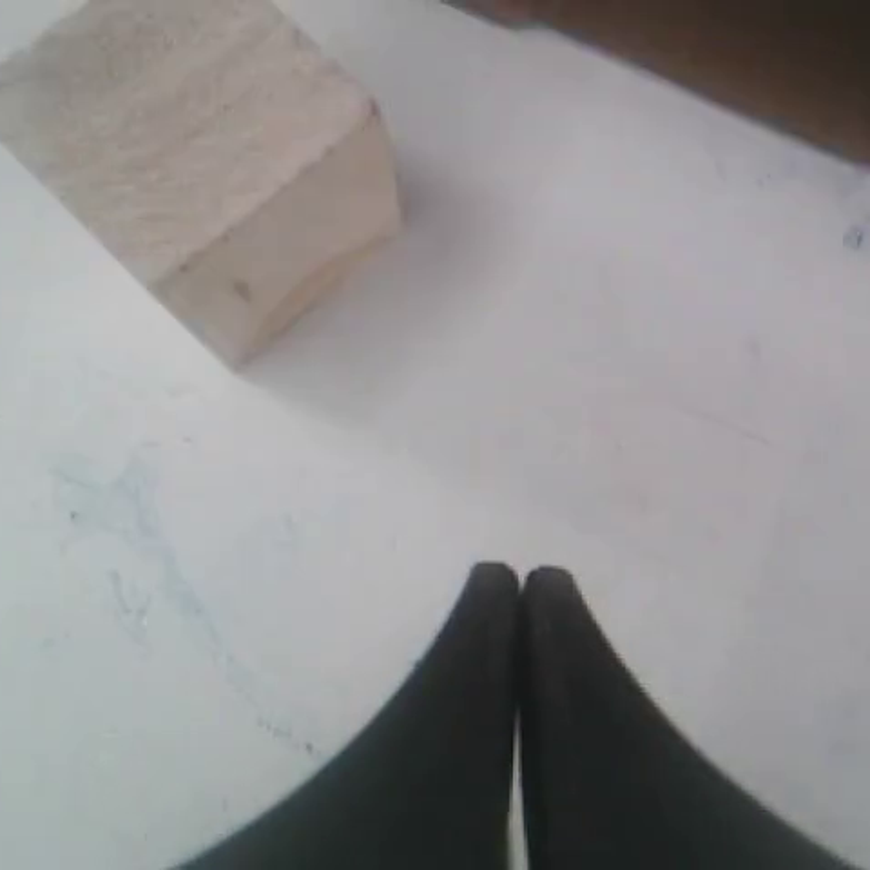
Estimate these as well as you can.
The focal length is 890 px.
- the pale wooden cube located at column 194, row 131 L/R of the gripper: left
- the pale wooden cube located at column 194, row 131 depth along approach from fingertips: 9.0 cm
- wrist-cam vertical offset from the gripper's centerline to the pale wooden cube located at column 194, row 131: 5.9 cm up
